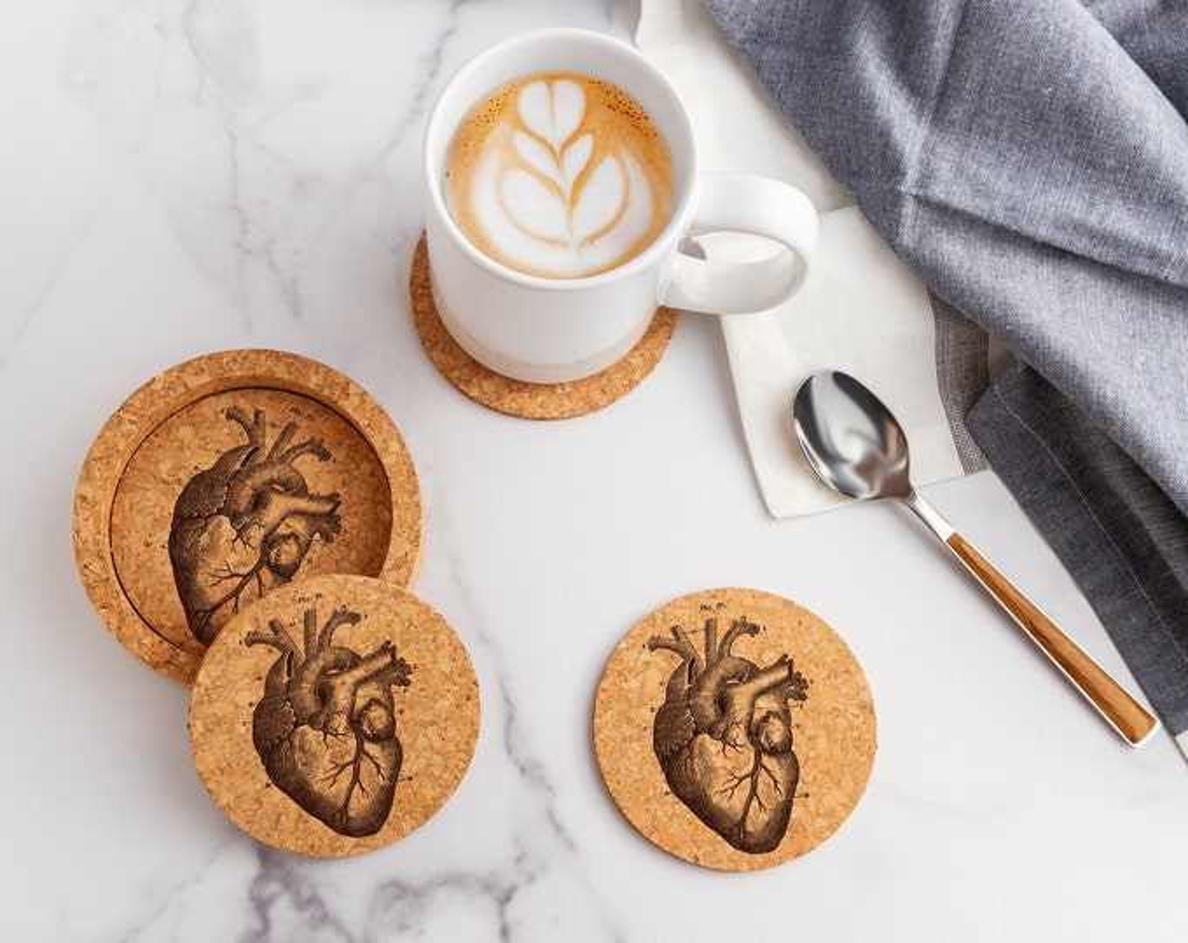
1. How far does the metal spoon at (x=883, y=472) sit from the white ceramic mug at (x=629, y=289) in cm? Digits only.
12.1
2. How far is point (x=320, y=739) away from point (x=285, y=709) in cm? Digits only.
1.4
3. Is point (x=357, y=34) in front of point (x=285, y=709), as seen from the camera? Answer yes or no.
no
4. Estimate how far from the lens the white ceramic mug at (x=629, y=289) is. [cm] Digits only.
56.7
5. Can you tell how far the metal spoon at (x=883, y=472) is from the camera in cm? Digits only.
63.0
